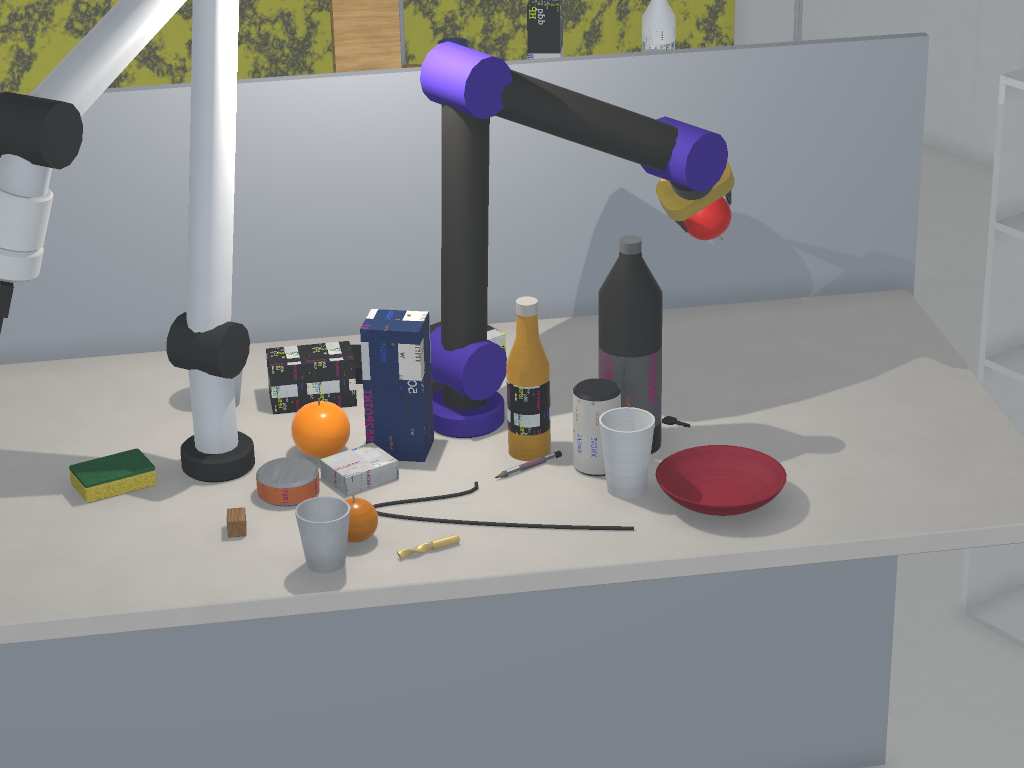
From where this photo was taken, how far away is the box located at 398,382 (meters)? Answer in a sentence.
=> The z-distance from the camera to the box located at 398,382 is 3.17 meters.
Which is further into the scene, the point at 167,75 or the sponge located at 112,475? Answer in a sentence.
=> Of the point at 167,75 and the sponge located at 112,475, the camera is farther from the point at 167,75.
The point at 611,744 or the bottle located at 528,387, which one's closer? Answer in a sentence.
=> Depth-wise, of the bottle located at 528,387 and the point at 611,744, the nearer is the bottle located at 528,387.
